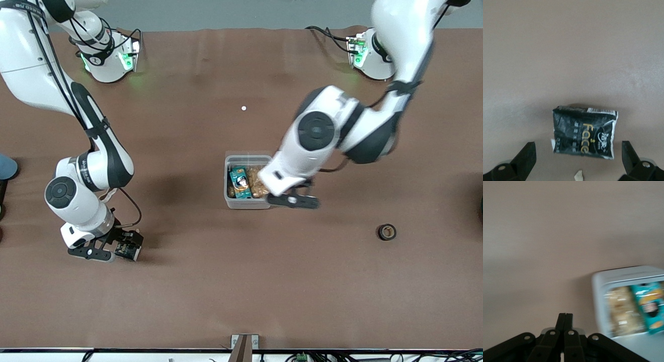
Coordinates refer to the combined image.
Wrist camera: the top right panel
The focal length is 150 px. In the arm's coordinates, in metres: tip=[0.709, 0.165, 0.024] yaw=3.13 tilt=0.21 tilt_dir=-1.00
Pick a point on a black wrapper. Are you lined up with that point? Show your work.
Black wrapper: at (584, 132)
Spot straight below the gripper: (578, 144)
Error right in the picture ≈ 0.007 m
Error up in the picture ≈ 0.014 m
Picture right, in the arm's axes = (cos(yaw), sin(yaw)) = (cos(3.13), sin(3.13)) = (-1.000, 0.012)
Picture up, in the arm's axes = (-sin(yaw), cos(yaw)) = (-0.012, -1.000)
Move = error right × picture right + error up × picture up = 0.007 × (-1.000, 0.012) + 0.014 × (-0.012, -1.000) = (-0.007, -0.014) m
Goal = tip + move = (0.709, 0.165) + (-0.007, -0.014) = (0.702, 0.151) m
Length of the move = √((-0.007)² + (-0.014)²) = 0.016 m
Lined up (within 0.02 m)? 0.016 < 0.02, so yes
